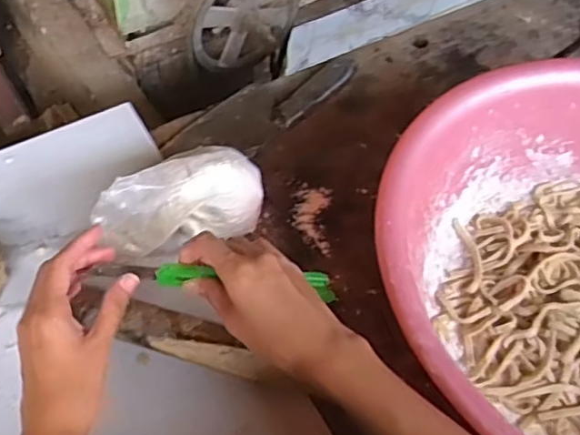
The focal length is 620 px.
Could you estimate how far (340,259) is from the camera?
593mm

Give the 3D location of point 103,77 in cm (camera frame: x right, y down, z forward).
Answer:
(-31.1, -23.1, 100.9)

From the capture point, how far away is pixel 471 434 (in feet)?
1.309

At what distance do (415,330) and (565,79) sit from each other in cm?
30.6

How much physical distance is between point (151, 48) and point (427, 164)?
23.83 inches

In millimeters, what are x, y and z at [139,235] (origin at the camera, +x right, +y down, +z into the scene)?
(-134, 15, 540)

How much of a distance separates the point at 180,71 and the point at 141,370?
0.654 meters

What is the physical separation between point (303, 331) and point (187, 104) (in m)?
0.776

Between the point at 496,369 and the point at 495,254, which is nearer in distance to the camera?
the point at 496,369

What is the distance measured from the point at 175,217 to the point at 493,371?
299mm

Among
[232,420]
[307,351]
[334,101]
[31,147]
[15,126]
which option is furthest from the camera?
[15,126]

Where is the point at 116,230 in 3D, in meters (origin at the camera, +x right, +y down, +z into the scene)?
(-0.157, 0.012, 0.549)

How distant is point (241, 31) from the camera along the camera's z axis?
0.974 meters

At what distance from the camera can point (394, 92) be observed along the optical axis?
0.727 meters

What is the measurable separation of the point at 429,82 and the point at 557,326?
32.3 cm

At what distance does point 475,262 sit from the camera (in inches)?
23.27

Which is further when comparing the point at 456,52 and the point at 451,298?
the point at 456,52

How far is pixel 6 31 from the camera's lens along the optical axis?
4.117 feet

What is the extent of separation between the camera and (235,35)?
0.983 meters

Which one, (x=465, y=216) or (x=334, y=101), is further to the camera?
(x=334, y=101)

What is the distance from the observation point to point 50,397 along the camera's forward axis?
370 millimetres

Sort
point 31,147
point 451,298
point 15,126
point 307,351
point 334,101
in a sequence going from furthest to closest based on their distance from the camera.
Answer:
point 15,126, point 334,101, point 31,147, point 451,298, point 307,351

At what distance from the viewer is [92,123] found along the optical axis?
0.646m
